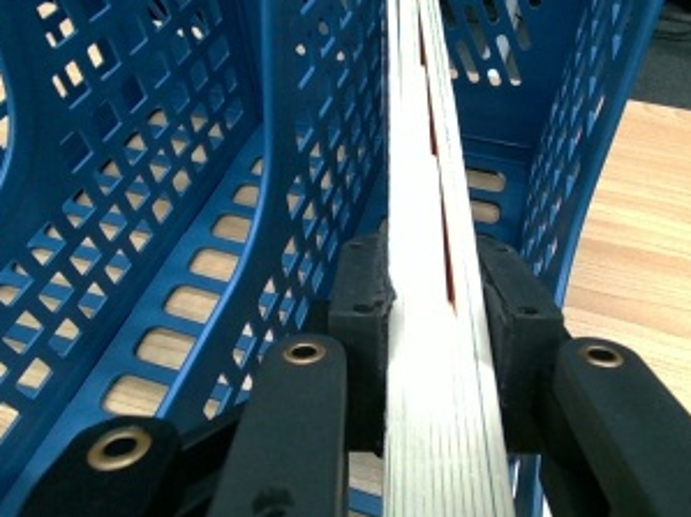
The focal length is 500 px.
the spot at <590, 331> z distance from camera: 22 cm
the spot at <370, 370> camera depth: 8 cm
distance the spot at <363, 167> to the spot at <151, 155>: 10 cm
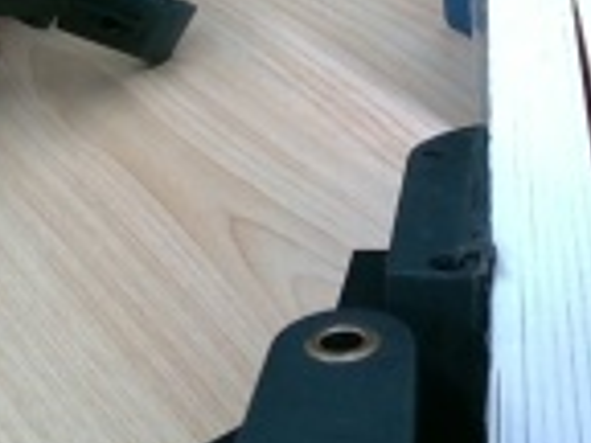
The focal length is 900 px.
the spot at <129, 207> z distance from camera: 28 cm
the spot at <170, 350> camera depth: 24 cm
distance the spot at <137, 358> to the spot at <108, 342>: 1 cm
